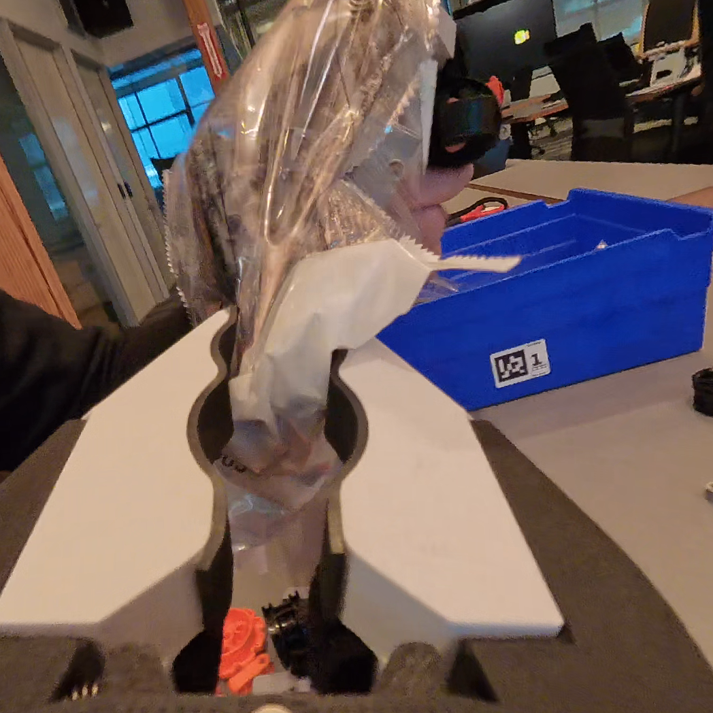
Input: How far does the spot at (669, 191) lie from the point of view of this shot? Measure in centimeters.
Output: roughly 73.9 centimeters
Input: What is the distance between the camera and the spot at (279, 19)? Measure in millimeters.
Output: roughly 152 millimeters
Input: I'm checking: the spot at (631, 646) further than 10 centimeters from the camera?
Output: nope
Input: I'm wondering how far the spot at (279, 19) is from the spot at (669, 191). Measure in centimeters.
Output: roughly 71.5 centimeters
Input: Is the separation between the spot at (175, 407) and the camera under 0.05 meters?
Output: nope
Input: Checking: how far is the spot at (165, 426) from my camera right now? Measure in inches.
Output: roughly 3.5 inches
